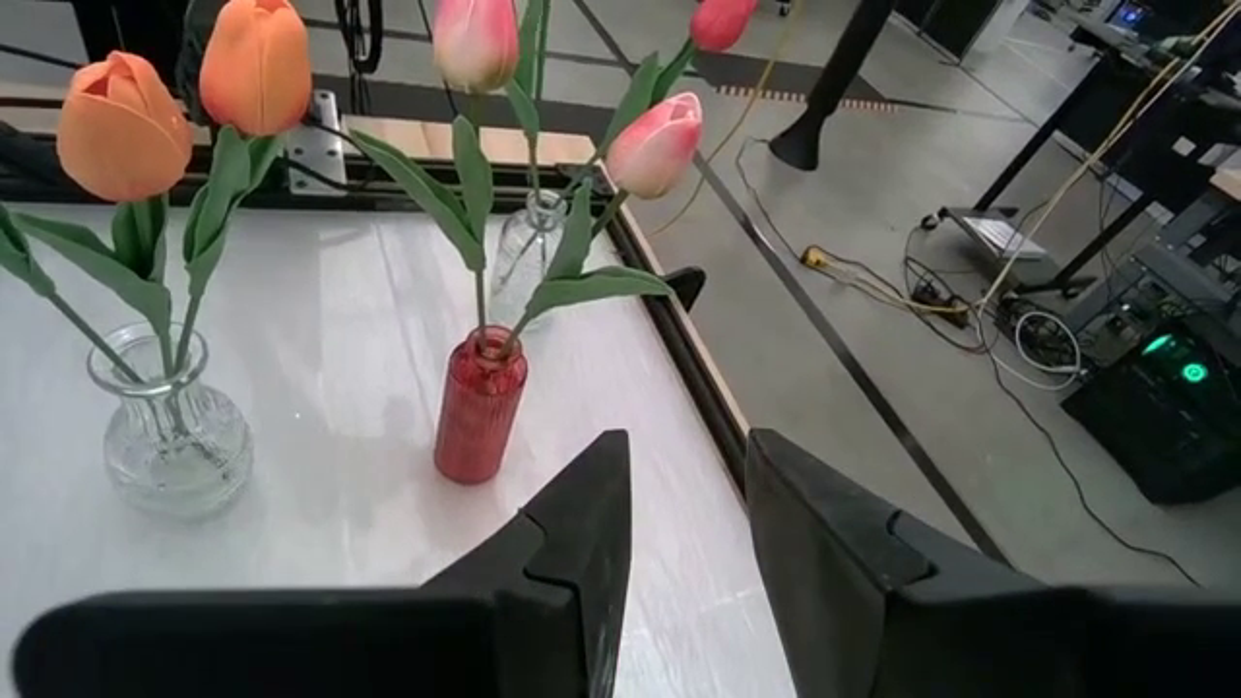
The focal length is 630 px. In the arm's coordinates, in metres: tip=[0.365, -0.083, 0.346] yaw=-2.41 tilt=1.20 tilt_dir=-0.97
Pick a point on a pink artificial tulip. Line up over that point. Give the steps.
Pink artificial tulip: at (652, 148)
Spot straight below the gripper: below the picture
Gap right in the picture ≈ 0.005 m
Gap up in the picture ≈ 0.165 m
Picture right, in the arm's axes = (cos(yaw), sin(yaw)) = (cos(-2.41), sin(-2.41)) = (-0.744, -0.668)
Picture up, in the arm's axes = (-sin(yaw), cos(yaw)) = (0.668, -0.744)
Move = gap right × picture right + gap up × picture up = 0.005 × (-0.744, -0.668) + 0.165 × (0.668, -0.744) = (0.107, -0.126) m
Target = tip + move = (0.365, -0.083) + (0.107, -0.126) = (0.472, -0.209) m
Length of the move = √(0.107² + (-0.126)²) = 0.165 m
Lined up to begin with (within 0.02 m)? 0.165 ≥ 0.02, so no
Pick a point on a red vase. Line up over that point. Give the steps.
Red vase: at (485, 384)
Spot straight below the gripper: below the picture
Gap right in the picture ≈ -0.037 m
Gap up in the picture ≈ 0.210 m
Picture right, in the arm's axes = (cos(yaw), sin(yaw)) = (cos(-2.41), sin(-2.41)) = (-0.744, -0.668)
Picture up, in the arm's axes = (-sin(yaw), cos(yaw)) = (0.668, -0.744)
Move = gap right × picture right + gap up × picture up = -0.037 × (-0.744, -0.668) + 0.210 × (0.668, -0.744) = (0.168, -0.132) m
Target = tip + move = (0.365, -0.083) + (0.168, -0.132) = (0.533, -0.215) m
Length of the move = √(0.168² + (-0.132)²) = 0.214 m
Lined up to begin with (within 0.02 m)? 0.214 ≥ 0.02, so no
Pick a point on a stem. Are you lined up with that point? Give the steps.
Stem: at (59, 301)
Spot straight below the gripper: below the picture
Gap right in the picture ≈ -0.221 m
Gap up in the picture ≈ 0.143 m
Picture right, in the arm's axes = (cos(yaw), sin(yaw)) = (cos(-2.41), sin(-2.41)) = (-0.744, -0.668)
Picture up, in the arm's axes = (-sin(yaw), cos(yaw)) = (0.668, -0.744)
Move = gap right × picture right + gap up × picture up = -0.221 × (-0.744, -0.668) + 0.143 × (0.668, -0.744) = (0.260, 0.041) m
Target = tip + move = (0.365, -0.083) + (0.260, 0.041) = (0.625, -0.042) m
Length of the move = √(0.260² + 0.041²) = 0.263 m
Lined up (within 0.02 m)? 0.263 ≥ 0.02, so no
